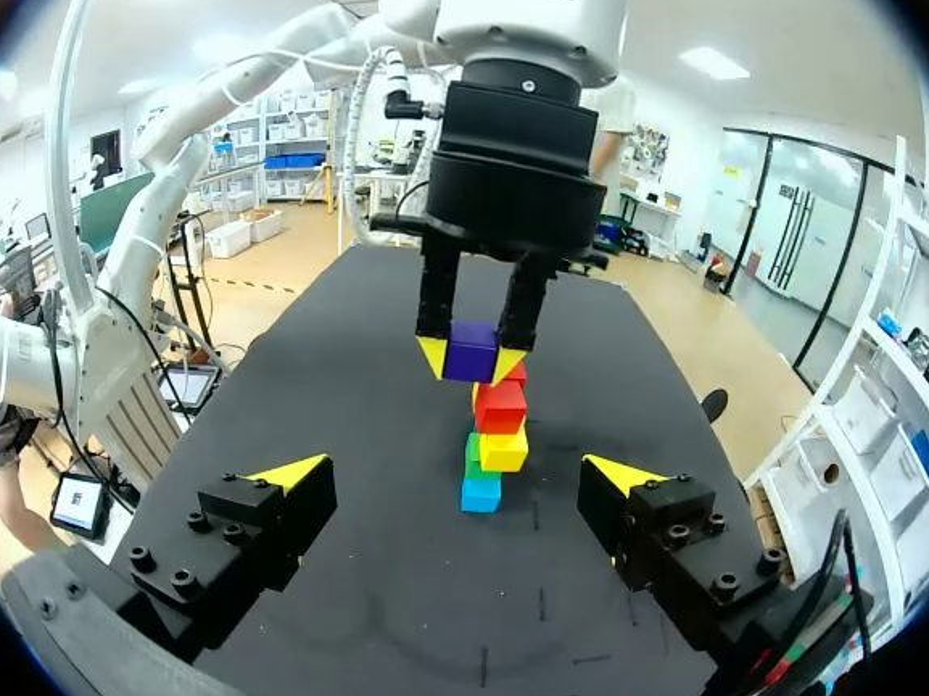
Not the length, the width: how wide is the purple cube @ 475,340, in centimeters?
3.1

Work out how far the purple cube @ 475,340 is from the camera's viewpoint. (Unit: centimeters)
21.9

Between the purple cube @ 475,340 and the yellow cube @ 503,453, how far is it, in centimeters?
8.8

